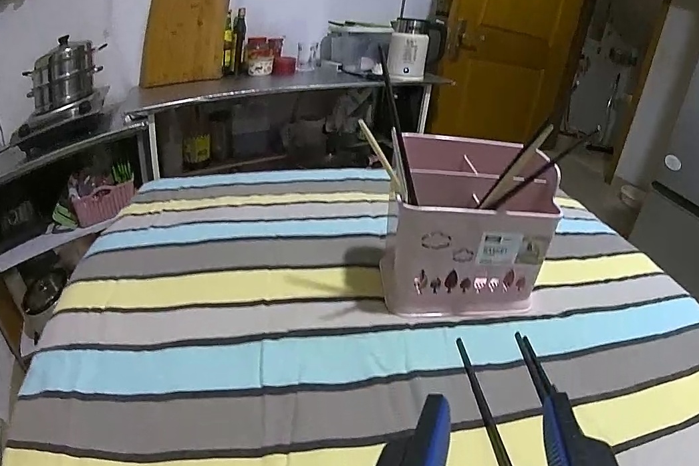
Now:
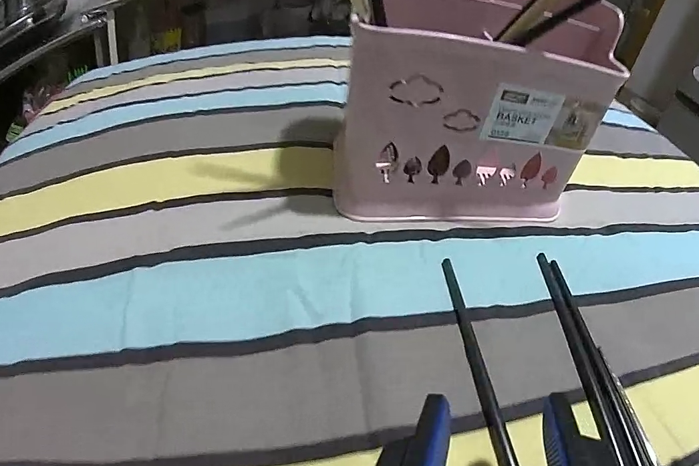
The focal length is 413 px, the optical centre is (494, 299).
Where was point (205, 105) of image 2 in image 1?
[281, 231]
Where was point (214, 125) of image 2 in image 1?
[292, 247]
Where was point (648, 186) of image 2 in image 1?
[600, 279]
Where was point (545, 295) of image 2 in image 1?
[520, 357]
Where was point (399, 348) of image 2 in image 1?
[434, 386]
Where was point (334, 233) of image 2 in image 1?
[391, 324]
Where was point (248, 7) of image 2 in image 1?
[269, 118]
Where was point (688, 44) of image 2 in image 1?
[666, 127]
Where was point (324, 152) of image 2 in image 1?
[374, 271]
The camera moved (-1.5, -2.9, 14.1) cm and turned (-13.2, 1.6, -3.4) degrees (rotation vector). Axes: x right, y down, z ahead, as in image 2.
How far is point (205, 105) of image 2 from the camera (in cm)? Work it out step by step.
In image 1: (281, 231)
Lens distortion: too large to triangulate
Depth ≈ 24.4 cm
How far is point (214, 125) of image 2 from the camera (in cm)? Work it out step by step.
In image 1: (292, 247)
Lens distortion: too large to triangulate
Depth ≈ 23.3 cm
